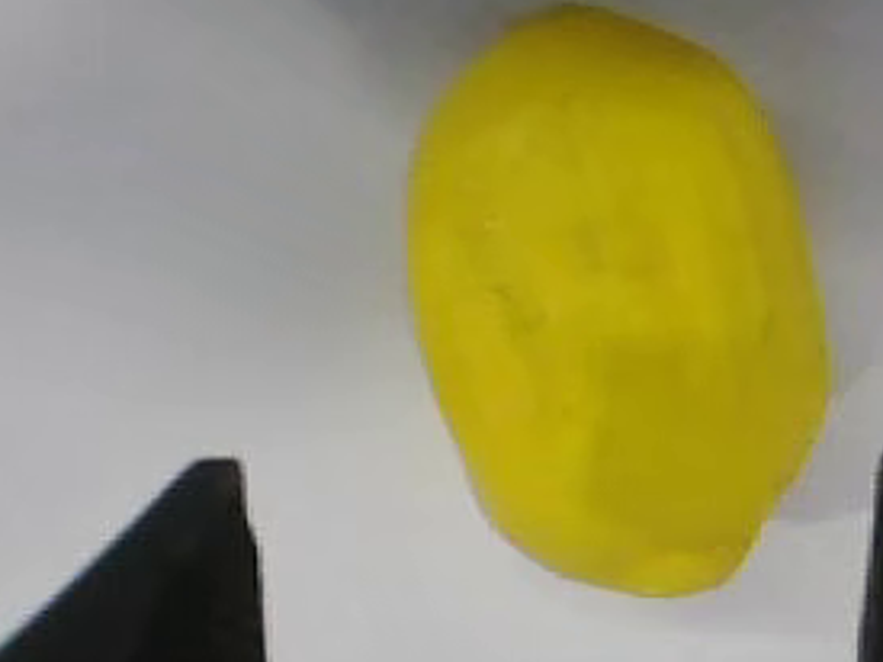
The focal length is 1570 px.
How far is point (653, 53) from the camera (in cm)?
18.0
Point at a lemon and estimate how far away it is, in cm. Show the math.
Position in the image: (618, 300)
Edge pixels: (423, 347), (811, 258)
Size in the image = sqrt((811 - 423)**2 + (347 - 258)**2) = 398 px
Actual size ~ 4.5 cm
Depth = focal length * actual size / size in the image = 1570 * 4.5 / 398 = 17.8 cm
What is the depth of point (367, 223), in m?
0.208
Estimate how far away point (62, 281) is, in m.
0.207
